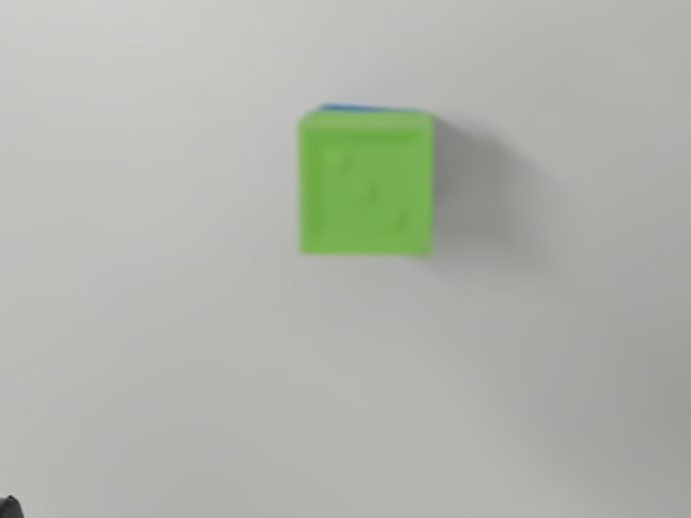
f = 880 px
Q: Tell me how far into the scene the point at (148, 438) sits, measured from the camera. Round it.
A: About 50cm
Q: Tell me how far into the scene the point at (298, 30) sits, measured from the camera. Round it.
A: About 44cm
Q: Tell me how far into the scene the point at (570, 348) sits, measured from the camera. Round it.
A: About 47cm
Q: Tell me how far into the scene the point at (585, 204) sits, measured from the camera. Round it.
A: About 46cm
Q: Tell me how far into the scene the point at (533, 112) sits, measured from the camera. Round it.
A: About 45cm
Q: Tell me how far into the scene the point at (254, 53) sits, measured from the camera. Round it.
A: About 45cm
